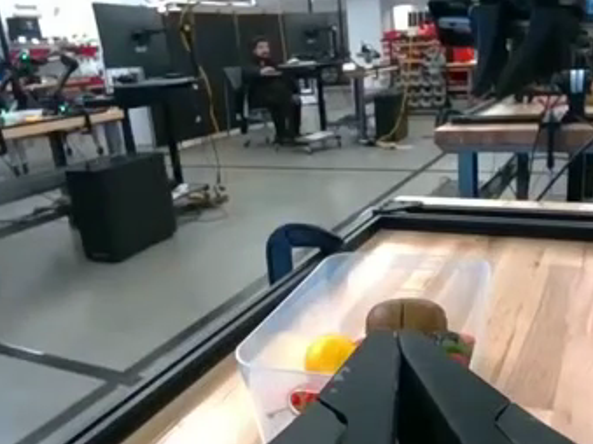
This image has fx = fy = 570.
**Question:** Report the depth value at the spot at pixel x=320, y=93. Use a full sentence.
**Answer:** The distance between the camera and the spot at pixel x=320, y=93 comes out to 5.47m.

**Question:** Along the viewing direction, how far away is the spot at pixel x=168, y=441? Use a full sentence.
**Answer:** From the viewpoint of this photo, the spot at pixel x=168, y=441 is 0.39m away.

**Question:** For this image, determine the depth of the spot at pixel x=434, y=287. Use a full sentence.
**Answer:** The distance from the camera to the spot at pixel x=434, y=287 is 0.59m.

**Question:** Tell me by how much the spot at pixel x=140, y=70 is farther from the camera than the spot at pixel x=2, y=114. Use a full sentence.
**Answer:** Subtracting the depth of the spot at pixel x=2, y=114 from that of the spot at pixel x=140, y=70 gives 0.95m.

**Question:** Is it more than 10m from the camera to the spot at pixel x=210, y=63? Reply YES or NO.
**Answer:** NO

